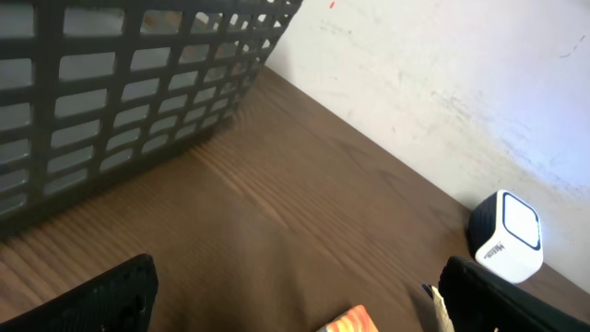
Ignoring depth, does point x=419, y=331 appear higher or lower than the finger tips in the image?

lower

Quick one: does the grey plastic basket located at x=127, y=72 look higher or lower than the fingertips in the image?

higher

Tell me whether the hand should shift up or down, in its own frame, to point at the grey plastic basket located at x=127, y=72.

up

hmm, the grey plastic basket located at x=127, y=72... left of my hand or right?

left

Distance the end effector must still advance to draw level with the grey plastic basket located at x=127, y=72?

97 millimeters

